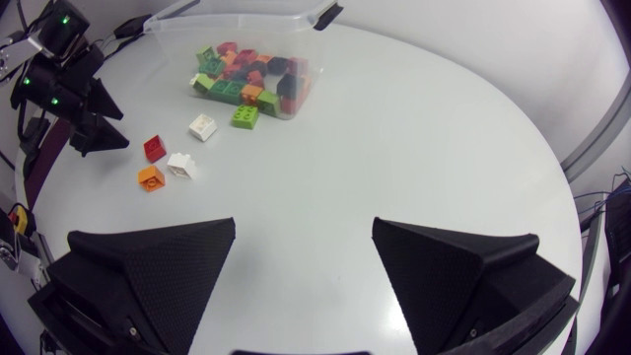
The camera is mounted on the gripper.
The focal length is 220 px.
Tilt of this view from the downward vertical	29 deg
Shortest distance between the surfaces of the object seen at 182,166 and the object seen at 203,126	1.6 inches
